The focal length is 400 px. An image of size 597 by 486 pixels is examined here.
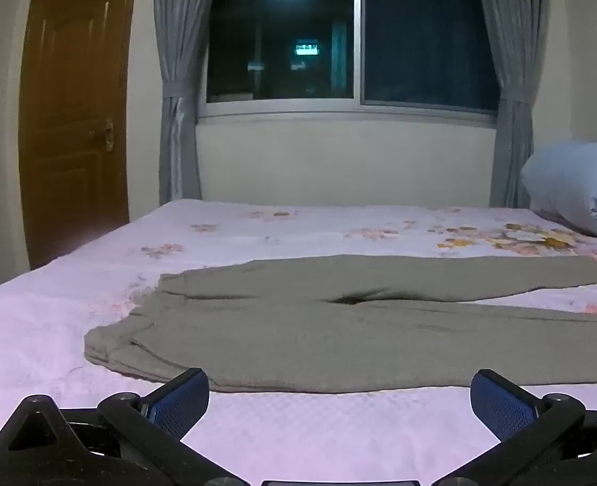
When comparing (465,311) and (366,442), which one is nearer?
(366,442)

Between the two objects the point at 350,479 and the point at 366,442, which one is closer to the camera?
the point at 350,479

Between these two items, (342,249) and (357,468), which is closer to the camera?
(357,468)

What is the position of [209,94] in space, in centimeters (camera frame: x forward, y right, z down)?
(201.3, -49.1, -79.5)

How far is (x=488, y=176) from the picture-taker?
6.375 ft

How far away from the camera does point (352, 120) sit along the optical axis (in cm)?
194.5

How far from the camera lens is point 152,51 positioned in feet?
6.16

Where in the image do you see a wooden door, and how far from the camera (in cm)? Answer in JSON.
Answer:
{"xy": [74, 120], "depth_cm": 197.1}

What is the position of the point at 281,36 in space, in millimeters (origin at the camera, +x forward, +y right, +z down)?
(1941, -115, -1104)

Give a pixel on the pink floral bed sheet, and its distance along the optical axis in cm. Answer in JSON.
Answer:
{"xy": [48, 334], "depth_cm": 44.9}

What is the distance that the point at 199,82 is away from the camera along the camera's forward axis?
195.2 cm

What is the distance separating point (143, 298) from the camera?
59.7cm

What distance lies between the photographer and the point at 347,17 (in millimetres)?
1895

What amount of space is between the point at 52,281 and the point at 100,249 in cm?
22.6

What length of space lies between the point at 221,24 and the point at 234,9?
0.360 ft

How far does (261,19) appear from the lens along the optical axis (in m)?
1.93

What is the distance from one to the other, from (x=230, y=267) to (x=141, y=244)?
0.35 metres

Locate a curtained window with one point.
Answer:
[351,29]

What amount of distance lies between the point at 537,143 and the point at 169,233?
191.7 cm

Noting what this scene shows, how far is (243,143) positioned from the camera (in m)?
1.98
